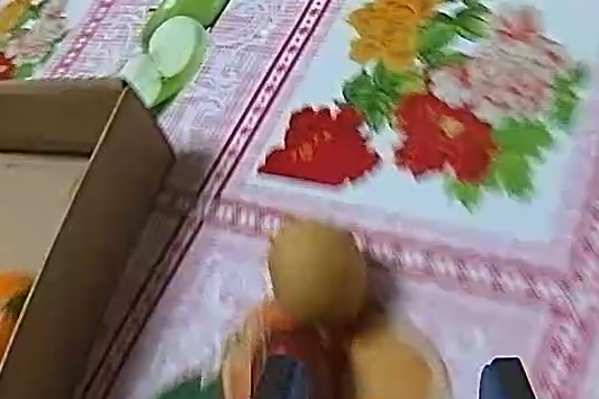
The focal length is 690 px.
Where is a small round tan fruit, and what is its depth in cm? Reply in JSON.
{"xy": [312, 264], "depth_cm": 16.6}
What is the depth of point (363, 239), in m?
0.192
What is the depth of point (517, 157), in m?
0.190
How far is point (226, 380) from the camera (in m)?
0.179
